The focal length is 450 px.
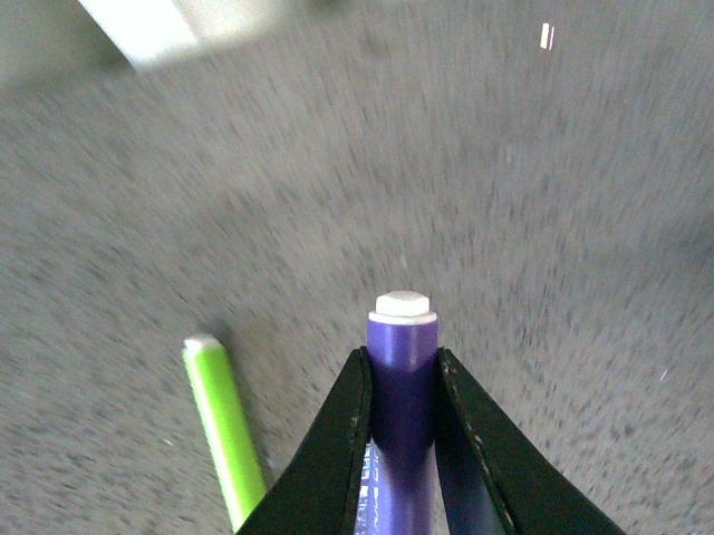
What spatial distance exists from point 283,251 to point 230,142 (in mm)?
64

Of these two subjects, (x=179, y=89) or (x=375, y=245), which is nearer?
(x=375, y=245)

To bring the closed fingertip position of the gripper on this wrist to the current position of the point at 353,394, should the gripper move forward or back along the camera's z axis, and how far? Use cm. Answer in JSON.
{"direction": "back", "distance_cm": 2.0}

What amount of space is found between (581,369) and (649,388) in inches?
1.11

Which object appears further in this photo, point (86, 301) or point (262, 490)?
point (86, 301)

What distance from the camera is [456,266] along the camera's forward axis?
0.199 m

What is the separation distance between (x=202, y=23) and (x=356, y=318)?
0.163 metres

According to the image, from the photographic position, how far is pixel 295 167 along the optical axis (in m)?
0.214

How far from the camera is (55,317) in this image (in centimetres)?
20.2

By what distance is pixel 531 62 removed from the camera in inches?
8.72

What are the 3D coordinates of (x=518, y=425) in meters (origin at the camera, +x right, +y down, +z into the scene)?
(0.067, 0.062, 0.183)

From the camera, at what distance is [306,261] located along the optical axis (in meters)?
0.203

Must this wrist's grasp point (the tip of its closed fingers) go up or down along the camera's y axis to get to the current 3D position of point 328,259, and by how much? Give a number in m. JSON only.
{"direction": "up", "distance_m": 0.028}

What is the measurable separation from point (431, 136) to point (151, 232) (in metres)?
0.141

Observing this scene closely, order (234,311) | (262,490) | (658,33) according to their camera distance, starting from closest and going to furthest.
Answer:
(262,490)
(234,311)
(658,33)

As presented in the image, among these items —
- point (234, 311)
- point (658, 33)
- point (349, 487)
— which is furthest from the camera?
point (658, 33)

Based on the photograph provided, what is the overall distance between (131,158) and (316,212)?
0.323 feet

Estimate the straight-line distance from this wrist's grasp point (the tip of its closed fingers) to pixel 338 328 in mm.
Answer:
95

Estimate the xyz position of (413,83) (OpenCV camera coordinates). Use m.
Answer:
(0.028, -0.096, 0.222)

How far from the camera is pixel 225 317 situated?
0.198m

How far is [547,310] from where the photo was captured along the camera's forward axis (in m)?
0.193

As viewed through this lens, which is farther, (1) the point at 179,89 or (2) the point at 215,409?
(1) the point at 179,89

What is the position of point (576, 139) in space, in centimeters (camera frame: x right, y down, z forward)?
(10.5, -6.4, 21.1)

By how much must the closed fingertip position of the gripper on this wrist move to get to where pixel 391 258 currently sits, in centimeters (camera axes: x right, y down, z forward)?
(0.7, -2.9, 10.0)

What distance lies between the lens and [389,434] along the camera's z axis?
0.089 metres

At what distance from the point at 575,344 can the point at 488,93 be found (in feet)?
0.415

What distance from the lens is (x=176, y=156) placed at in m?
0.219
